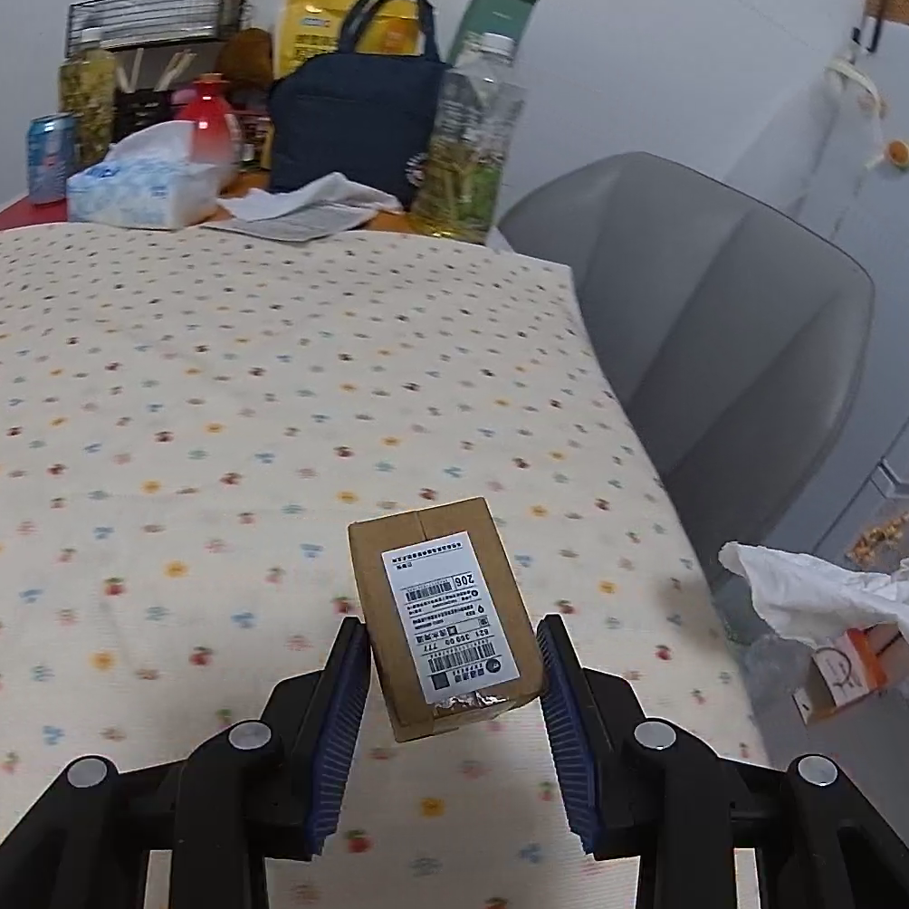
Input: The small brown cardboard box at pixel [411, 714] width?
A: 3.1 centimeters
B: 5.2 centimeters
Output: A
